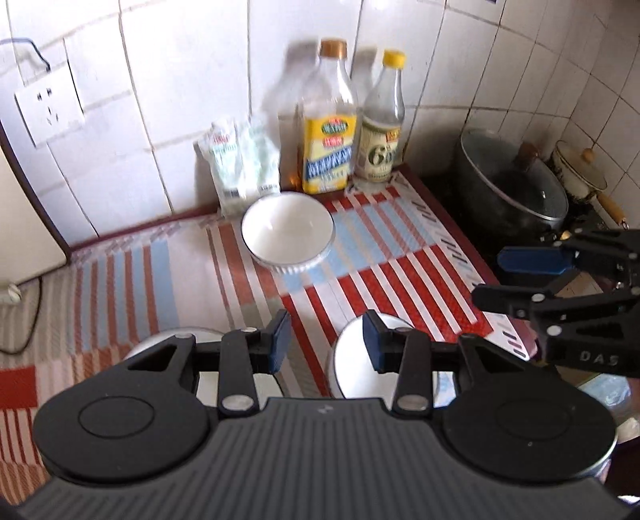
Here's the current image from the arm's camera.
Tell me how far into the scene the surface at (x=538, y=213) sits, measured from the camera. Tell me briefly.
Around 0.397 m.
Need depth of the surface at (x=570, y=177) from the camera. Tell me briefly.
Estimated at 0.579 m.
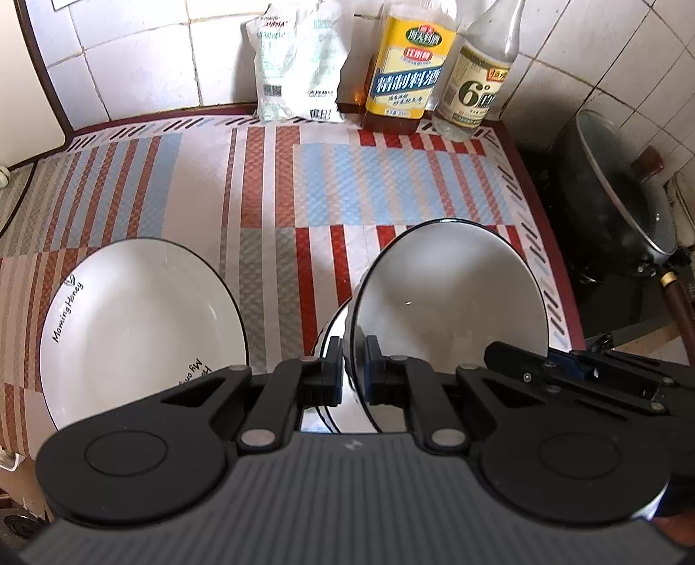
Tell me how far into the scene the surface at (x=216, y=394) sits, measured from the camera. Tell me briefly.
Around 0.075 m.
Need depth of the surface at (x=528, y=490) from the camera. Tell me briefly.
Estimated at 0.040 m.
